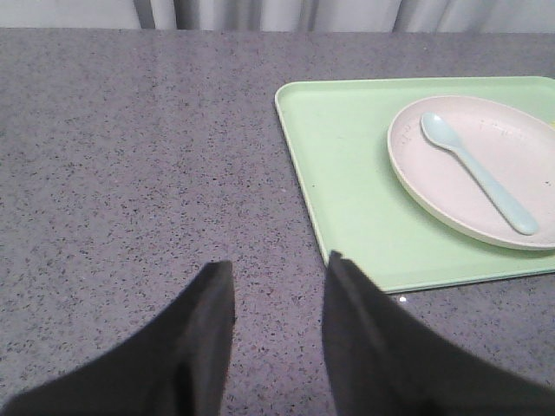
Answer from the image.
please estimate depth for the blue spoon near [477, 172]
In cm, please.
40.1 centimeters.
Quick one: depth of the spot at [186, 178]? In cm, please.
38.0 centimeters.
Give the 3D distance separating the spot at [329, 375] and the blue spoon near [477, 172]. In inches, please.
13.6 inches.
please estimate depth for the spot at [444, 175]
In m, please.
0.406 meters.
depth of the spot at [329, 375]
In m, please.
0.108 meters.
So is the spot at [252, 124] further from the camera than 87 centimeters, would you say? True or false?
False.
